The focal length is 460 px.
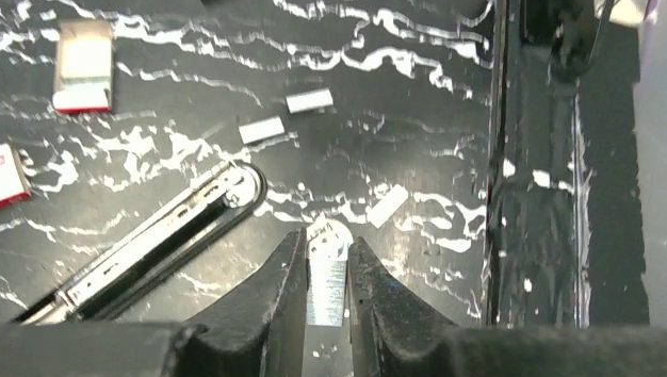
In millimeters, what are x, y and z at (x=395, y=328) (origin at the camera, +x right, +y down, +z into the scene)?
(10, 23, 76)

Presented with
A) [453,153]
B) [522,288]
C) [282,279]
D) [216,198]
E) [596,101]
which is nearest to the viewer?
[282,279]

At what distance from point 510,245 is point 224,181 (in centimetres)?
22.0

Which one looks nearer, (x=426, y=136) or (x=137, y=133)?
(x=137, y=133)

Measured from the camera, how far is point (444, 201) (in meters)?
0.36

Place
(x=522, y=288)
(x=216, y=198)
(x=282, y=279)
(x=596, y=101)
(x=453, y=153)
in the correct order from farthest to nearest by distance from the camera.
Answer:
(x=596, y=101), (x=453, y=153), (x=522, y=288), (x=216, y=198), (x=282, y=279)

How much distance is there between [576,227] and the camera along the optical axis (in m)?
0.36

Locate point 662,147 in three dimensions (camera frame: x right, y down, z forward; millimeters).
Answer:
(286, -36, 396)

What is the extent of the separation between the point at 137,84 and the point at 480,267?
0.986 feet

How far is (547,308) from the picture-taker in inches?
13.50

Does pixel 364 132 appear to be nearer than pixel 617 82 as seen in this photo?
Yes

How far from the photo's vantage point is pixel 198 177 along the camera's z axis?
34.3 centimetres

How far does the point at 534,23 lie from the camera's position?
421 mm

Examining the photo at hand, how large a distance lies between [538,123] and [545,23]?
10.1cm

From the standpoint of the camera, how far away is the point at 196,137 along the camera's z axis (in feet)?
1.16

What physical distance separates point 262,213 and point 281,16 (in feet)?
0.58

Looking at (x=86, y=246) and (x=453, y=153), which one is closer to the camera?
(x=86, y=246)

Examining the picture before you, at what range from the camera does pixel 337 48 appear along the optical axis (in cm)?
39.4

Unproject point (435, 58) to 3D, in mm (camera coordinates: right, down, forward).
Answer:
(89, -114, 402)

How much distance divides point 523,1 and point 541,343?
0.47 m

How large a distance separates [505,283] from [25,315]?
1.084 ft

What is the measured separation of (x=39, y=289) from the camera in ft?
1.00

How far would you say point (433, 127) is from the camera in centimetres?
37.9
